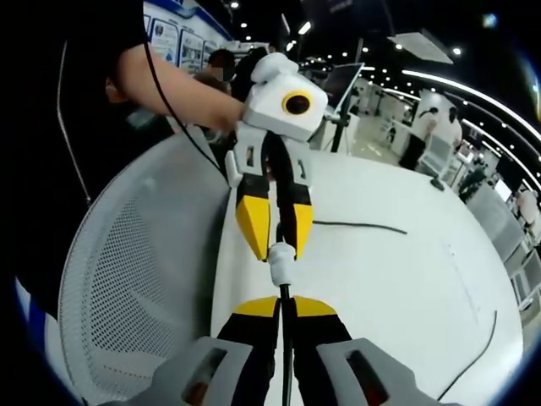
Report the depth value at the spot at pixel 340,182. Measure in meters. Roughly 0.503m.
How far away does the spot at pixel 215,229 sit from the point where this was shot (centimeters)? 32.6cm or so.
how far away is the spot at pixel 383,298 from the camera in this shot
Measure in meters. 0.240m, roughly.
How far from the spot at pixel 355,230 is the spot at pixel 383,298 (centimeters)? About 15.9cm apart.
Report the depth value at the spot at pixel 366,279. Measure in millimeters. The camera is 268mm from the spot at pixel 366,279.
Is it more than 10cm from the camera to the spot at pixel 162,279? yes
